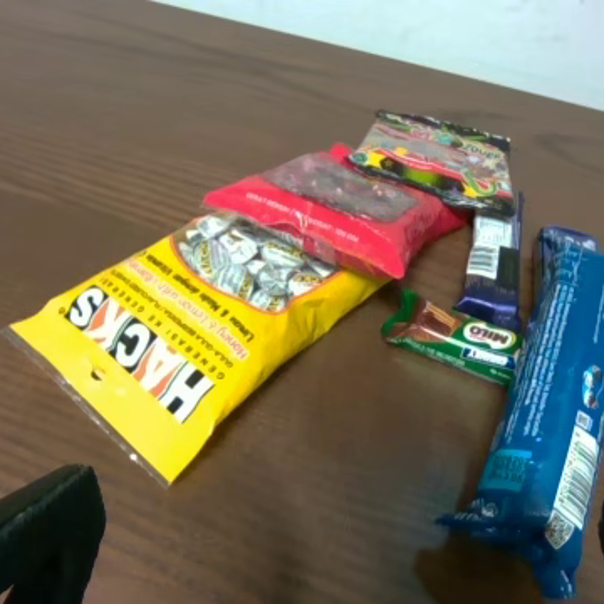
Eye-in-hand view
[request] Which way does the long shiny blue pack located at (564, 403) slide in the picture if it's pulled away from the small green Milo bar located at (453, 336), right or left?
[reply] right
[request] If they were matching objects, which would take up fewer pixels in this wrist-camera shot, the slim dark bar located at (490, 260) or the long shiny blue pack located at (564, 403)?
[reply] the slim dark bar
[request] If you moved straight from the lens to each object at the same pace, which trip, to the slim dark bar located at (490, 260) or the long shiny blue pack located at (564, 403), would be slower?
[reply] the slim dark bar
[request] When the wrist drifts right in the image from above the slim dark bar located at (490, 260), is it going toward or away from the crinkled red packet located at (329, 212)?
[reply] away from
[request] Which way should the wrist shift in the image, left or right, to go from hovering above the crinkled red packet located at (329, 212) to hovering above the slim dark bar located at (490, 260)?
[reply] right
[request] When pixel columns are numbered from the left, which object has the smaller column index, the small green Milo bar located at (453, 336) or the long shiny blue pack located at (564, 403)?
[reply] the small green Milo bar
